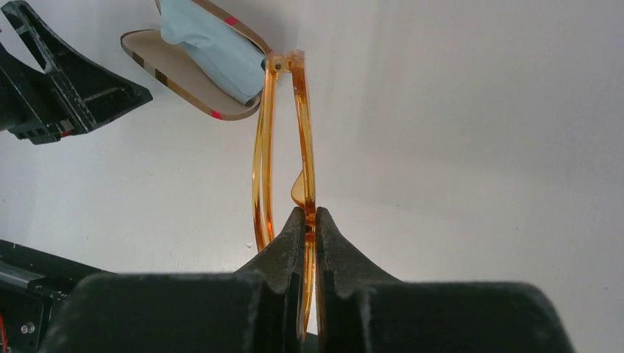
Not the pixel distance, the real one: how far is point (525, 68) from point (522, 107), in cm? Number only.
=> 3.3
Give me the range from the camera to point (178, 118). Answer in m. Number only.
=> 0.350
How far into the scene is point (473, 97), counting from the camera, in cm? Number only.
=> 27.6
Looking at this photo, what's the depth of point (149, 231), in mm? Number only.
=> 356
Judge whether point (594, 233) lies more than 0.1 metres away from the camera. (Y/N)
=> Y
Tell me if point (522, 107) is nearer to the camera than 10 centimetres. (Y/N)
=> N
